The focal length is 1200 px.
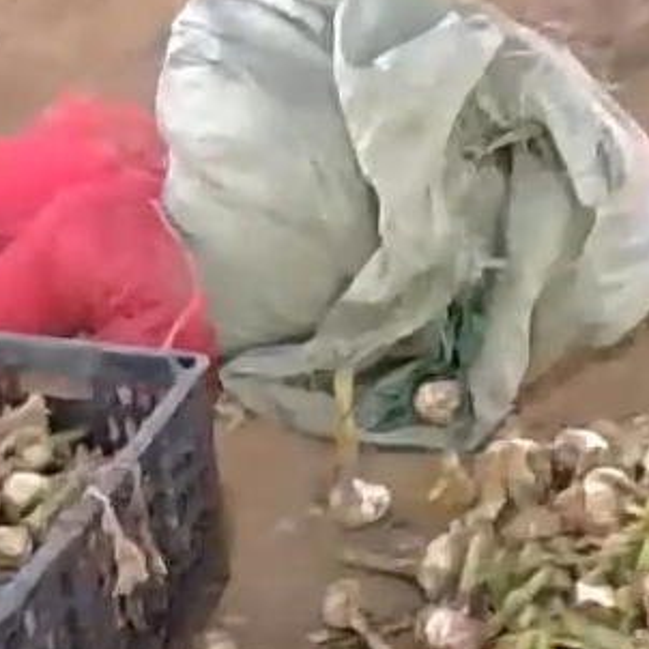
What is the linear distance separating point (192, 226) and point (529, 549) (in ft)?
1.999

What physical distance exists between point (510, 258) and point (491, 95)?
16.2 cm

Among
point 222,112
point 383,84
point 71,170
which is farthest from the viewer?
point 71,170

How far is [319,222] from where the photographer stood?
1.277m

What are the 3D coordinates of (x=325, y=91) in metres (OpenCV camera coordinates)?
(0.001, -0.242, 1.266)

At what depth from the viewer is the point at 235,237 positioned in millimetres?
1347

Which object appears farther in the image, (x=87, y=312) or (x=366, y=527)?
(x=87, y=312)

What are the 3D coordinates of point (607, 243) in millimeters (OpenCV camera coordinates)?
(290, -82, 1228)

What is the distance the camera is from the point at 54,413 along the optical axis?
1.131 meters

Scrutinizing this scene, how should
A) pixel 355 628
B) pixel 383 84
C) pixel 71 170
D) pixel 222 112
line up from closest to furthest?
1. pixel 355 628
2. pixel 383 84
3. pixel 222 112
4. pixel 71 170

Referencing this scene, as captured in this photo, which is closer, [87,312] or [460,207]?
[460,207]

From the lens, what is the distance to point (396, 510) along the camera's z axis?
1.201m

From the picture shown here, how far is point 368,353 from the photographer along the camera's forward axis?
4.201 ft

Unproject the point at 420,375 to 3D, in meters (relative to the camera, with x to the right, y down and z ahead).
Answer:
(0.102, 0.054, 1.277)

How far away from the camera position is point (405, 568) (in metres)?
1.079

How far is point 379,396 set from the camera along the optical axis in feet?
4.275

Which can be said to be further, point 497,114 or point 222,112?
point 222,112

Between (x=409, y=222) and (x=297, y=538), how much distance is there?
33.5cm

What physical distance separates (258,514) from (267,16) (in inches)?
21.97

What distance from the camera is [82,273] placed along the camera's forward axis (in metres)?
1.433

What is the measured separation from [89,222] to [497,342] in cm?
53.3

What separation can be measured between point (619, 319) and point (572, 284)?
0.372ft

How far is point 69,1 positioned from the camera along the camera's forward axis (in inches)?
111.85
